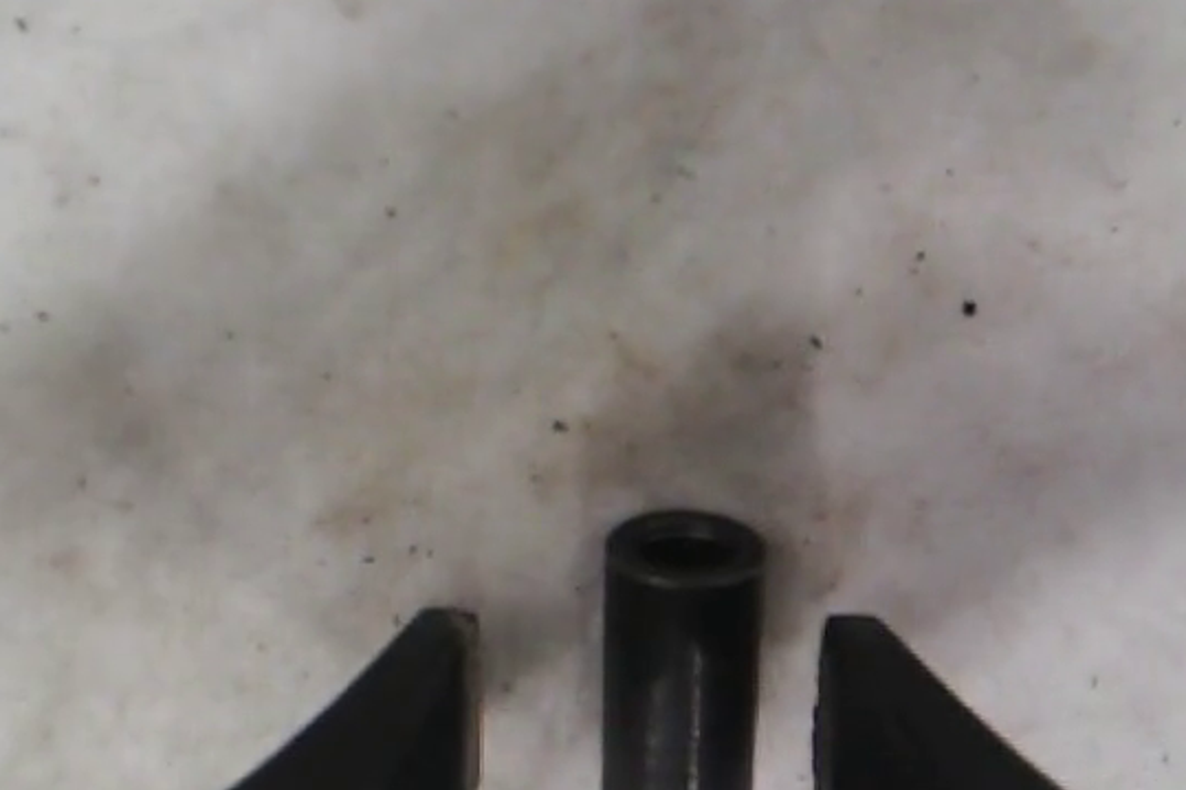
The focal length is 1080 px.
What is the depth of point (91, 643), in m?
0.120
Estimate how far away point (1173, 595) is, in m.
0.136
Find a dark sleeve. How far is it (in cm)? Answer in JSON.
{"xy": [683, 700], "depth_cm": 11.5}
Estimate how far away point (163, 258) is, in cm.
10.7
